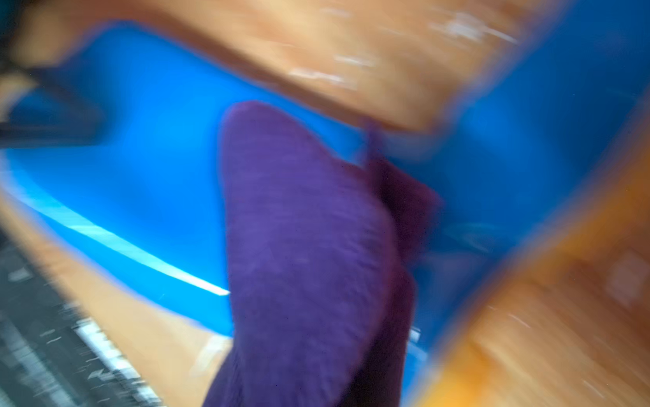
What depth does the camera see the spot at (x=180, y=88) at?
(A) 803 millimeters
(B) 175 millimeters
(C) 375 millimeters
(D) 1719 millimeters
(B) 175 millimeters
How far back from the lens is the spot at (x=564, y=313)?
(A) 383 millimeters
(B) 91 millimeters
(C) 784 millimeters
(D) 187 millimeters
(D) 187 millimeters
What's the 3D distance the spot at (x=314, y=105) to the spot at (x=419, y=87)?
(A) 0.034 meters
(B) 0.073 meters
(B) 0.073 meters
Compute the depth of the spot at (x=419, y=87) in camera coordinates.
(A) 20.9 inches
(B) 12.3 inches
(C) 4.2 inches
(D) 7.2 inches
(D) 7.2 inches
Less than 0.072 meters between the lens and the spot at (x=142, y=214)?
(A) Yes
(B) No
(B) No
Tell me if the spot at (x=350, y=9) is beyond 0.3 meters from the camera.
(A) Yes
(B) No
(B) No
